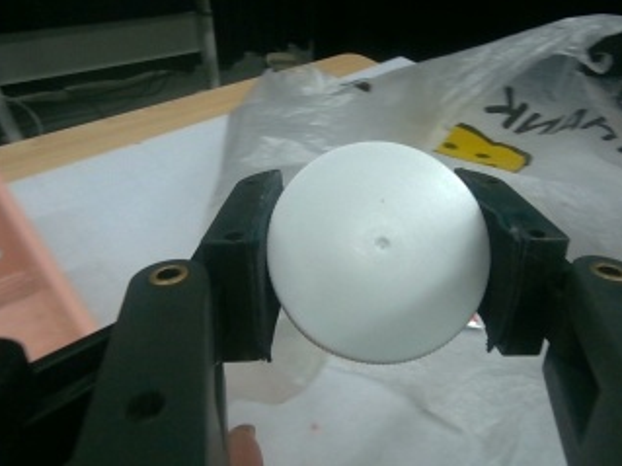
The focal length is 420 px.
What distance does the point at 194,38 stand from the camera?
68.03 inches

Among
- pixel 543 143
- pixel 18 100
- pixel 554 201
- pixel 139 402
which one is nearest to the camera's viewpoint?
pixel 139 402

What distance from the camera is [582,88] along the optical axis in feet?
0.827

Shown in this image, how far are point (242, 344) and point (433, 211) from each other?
0.131 feet

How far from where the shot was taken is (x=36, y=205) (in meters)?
0.338

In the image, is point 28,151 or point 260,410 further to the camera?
point 28,151

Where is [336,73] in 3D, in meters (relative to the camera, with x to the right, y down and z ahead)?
(0.036, -0.222, 0.585)

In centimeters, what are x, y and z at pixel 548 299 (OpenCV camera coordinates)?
(3.7, 1.0, 6.3)

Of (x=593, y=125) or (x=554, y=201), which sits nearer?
(x=593, y=125)

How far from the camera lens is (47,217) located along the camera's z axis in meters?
0.329

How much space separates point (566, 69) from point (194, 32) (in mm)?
1747

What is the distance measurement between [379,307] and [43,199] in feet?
1.151

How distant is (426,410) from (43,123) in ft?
5.677

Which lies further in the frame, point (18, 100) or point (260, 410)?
point (18, 100)

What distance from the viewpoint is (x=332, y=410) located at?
0.229 metres

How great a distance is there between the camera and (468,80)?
0.216m

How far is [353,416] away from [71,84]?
1.687 metres

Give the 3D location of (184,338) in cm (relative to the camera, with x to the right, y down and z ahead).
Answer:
(-1.5, 1.2, 5.1)

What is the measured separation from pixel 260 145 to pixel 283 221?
0.181 metres

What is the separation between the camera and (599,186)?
38.1cm

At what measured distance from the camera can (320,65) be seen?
2.015 feet

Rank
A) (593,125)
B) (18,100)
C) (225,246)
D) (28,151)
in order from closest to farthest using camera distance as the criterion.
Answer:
(225,246), (593,125), (28,151), (18,100)

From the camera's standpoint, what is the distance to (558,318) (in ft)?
0.200
